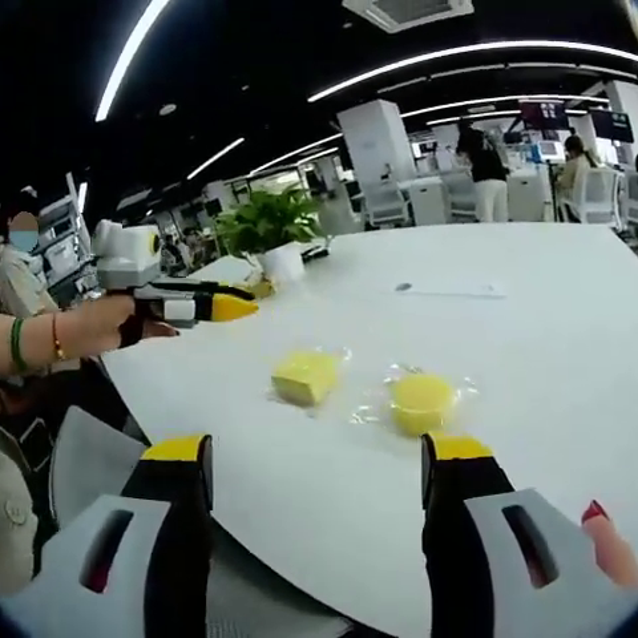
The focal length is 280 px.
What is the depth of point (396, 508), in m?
0.221
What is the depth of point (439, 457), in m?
0.082
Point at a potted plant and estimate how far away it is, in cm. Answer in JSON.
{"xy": [265, 229], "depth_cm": 77.1}
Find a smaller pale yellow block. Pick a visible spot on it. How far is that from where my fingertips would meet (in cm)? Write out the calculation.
Where the fingertips would meet: pixel (339, 428), depth: about 12.8 cm
Smaller pale yellow block: pixel (306, 375), depth: about 40.2 cm
Forward = object depth - fingertip depth = 40.2 - 12.8 = 27.4 cm
Right of the fingertips: about -2.5 cm
Down from the fingertips: about 3.3 cm
Distance = sqrt(forward^2 + right^2 + down^2) = sqrt(27.4^2 + (-2.5)^2 + 3.3^2) = 27.7 cm
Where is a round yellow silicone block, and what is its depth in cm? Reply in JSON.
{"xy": [422, 398], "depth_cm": 29.4}
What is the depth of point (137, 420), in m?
0.480
